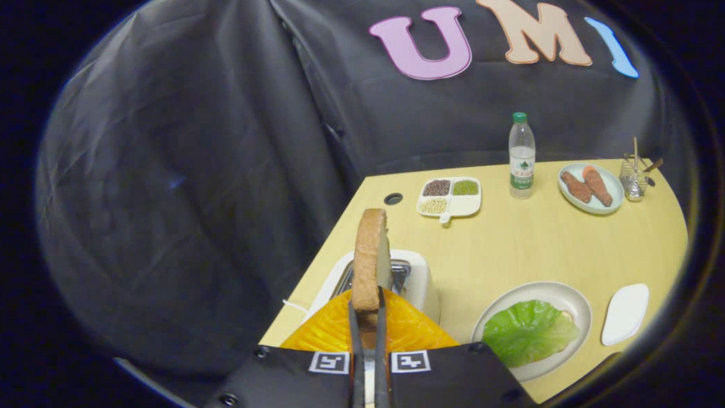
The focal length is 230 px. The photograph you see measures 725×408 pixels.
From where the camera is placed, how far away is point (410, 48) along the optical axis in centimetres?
60.2

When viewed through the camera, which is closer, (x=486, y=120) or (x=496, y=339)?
(x=496, y=339)

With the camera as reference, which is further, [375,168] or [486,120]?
[375,168]

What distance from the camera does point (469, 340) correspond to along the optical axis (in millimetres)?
259

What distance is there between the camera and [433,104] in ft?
2.365

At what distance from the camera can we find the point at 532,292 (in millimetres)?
259

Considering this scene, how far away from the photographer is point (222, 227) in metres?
0.595

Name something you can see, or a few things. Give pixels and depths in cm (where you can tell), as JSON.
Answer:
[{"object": "white toaster", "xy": [421, 277], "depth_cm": 22.1}, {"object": "white plate", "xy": [567, 295]}, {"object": "small glass holder", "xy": [633, 180]}, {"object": "leafy greens", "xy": [527, 332], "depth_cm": 20.3}, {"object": "desk", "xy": [516, 250], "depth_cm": 36.4}, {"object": "water bottle", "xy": [521, 157]}]

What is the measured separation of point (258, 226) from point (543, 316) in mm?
795

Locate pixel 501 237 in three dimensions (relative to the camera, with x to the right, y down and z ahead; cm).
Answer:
(29.2, 8.2, 40.9)

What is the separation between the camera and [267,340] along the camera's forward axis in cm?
36.1

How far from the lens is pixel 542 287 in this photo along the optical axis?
250mm

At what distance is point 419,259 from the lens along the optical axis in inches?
9.54

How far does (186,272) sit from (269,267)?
32.0cm

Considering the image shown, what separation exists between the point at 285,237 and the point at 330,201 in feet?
0.805

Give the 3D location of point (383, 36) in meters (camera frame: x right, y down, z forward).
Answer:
(0.067, -0.700, 0.599)

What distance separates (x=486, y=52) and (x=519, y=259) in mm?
723

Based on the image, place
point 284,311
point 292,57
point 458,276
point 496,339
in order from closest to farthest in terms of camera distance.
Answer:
point 496,339 → point 458,276 → point 284,311 → point 292,57
